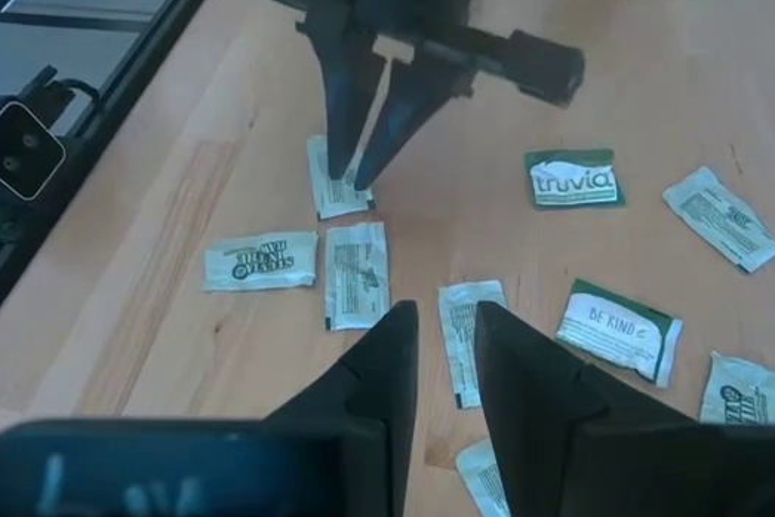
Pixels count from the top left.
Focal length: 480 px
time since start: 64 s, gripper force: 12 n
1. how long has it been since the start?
it's been 64 seconds since the start.
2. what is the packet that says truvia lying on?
it's lying on a wooden tabletop.
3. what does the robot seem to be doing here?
it looks like it's picking up or sorting small sweetener packets.
4. Which side of the fingers is the packet located at (331, 196) on, and how far over? (Unit: millimetres)
left by 51 millimeters
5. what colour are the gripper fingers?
black
